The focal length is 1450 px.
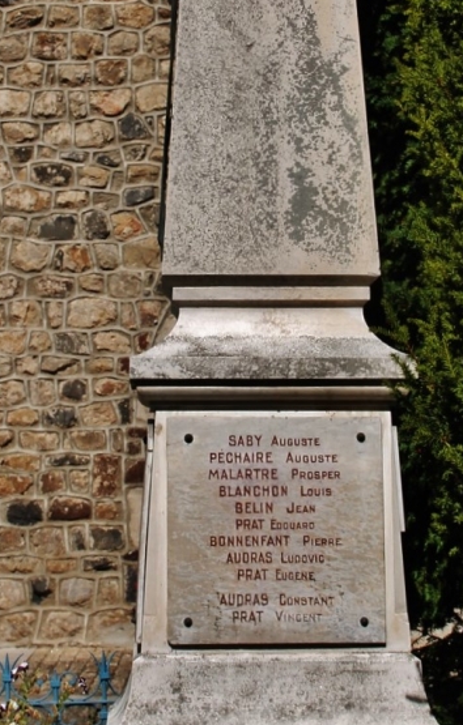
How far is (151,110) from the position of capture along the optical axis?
28.1ft

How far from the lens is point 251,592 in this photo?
14.8 ft

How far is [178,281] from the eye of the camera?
15.4 feet

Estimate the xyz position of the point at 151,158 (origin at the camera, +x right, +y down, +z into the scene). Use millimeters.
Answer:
(-479, -1213, 8535)

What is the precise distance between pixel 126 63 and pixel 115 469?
242 centimetres

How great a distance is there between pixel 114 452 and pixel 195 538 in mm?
3993

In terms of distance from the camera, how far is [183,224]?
4.67m

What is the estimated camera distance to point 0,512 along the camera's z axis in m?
8.43

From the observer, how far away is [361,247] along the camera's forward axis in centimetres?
469

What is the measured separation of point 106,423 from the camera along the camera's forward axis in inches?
333

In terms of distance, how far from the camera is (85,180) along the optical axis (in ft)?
28.1

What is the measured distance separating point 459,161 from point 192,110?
913 millimetres

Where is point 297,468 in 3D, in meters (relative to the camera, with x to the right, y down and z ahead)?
(0.20, 0.33, 4.55)

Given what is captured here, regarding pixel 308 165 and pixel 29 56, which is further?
pixel 29 56

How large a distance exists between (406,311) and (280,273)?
4.03 ft

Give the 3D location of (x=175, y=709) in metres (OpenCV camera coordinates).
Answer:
(-0.17, 1.03, 4.42)

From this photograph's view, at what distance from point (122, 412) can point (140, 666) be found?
407 cm

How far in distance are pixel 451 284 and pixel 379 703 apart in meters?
1.28

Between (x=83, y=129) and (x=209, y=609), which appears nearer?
(x=209, y=609)

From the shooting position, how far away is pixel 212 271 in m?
4.66
